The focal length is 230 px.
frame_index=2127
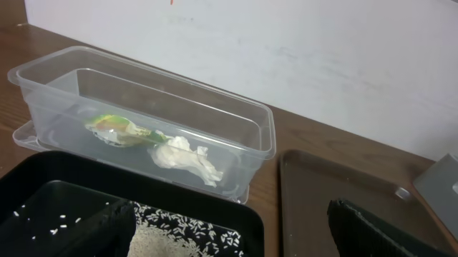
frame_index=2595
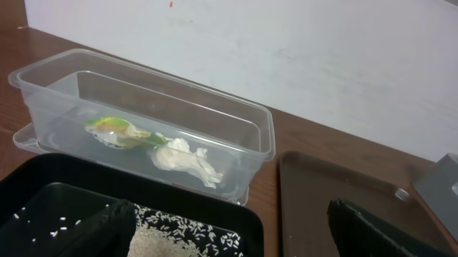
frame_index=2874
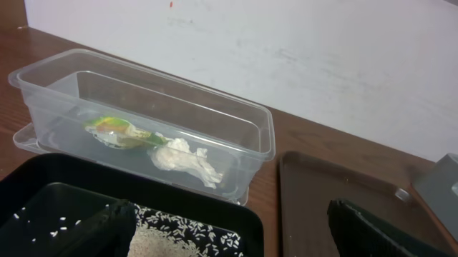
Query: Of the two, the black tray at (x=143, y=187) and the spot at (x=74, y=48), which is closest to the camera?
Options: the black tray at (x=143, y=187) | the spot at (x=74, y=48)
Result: the black tray at (x=143, y=187)
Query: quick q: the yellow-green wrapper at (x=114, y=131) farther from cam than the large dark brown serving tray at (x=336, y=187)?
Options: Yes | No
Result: No
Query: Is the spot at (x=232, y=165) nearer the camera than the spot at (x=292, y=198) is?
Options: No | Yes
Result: Yes
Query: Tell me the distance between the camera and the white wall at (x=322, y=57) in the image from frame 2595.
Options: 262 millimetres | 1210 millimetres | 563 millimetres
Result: 563 millimetres
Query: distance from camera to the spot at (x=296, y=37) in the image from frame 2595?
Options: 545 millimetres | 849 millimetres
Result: 545 millimetres
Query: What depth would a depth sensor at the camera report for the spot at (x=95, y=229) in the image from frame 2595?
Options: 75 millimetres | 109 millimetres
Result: 75 millimetres
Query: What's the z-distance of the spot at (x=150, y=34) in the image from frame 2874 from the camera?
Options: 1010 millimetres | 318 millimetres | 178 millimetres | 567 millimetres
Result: 567 millimetres
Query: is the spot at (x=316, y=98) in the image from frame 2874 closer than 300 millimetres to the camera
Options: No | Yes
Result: No
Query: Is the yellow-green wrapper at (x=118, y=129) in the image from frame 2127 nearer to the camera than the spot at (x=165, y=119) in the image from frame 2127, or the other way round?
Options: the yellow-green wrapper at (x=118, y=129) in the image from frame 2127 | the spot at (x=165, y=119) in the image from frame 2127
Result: the yellow-green wrapper at (x=118, y=129) in the image from frame 2127
